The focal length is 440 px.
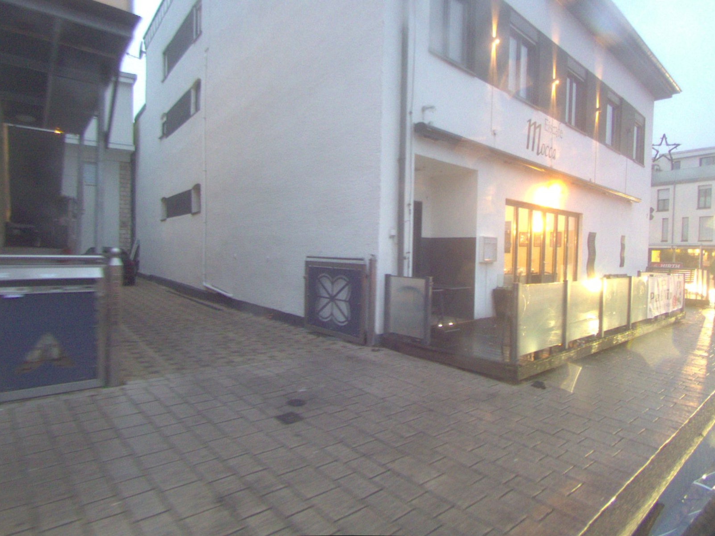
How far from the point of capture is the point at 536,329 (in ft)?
17.6

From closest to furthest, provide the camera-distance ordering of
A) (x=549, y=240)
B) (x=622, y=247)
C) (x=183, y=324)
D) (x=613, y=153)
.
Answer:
1. (x=183, y=324)
2. (x=549, y=240)
3. (x=613, y=153)
4. (x=622, y=247)

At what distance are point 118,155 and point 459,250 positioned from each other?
799 inches

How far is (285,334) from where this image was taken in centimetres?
774

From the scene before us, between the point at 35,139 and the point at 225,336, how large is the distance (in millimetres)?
6759

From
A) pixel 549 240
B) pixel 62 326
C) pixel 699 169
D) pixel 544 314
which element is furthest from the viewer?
pixel 699 169

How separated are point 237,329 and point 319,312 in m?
1.56

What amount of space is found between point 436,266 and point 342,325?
2.88 metres

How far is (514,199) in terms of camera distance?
9481 mm

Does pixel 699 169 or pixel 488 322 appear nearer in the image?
pixel 488 322

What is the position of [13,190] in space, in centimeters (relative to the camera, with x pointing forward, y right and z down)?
(1055, -827, -178)

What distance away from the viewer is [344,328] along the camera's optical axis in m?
7.19

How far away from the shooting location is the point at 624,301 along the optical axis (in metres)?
7.64

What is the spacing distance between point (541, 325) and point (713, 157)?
57.2 m

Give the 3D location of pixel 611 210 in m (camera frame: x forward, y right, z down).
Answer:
(13.59, 7.71, -1.68)

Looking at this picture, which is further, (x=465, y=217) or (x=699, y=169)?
(x=699, y=169)

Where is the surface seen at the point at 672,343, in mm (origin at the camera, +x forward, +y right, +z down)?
(7866, 5514, 1273)

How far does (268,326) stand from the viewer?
28.5 ft

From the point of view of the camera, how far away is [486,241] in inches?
339

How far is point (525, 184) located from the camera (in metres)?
9.73

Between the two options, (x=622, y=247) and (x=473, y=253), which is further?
(x=622, y=247)

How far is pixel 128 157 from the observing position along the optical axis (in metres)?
22.6

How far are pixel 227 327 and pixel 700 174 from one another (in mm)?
54227
